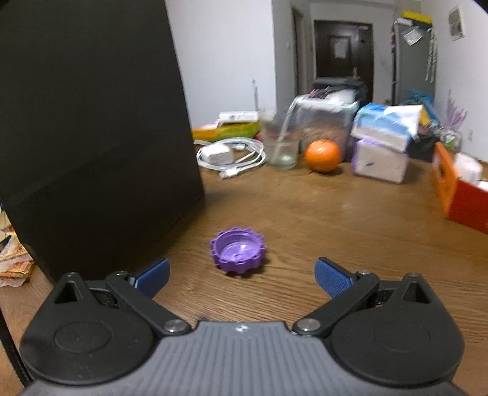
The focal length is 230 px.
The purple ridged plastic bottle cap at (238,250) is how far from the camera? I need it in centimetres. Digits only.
22.5
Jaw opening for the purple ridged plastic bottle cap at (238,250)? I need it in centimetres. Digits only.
5.2
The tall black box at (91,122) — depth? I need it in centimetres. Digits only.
16.1
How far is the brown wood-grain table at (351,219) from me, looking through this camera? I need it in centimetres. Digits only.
27.3
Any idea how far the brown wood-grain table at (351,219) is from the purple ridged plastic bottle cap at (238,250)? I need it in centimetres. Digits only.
15.5
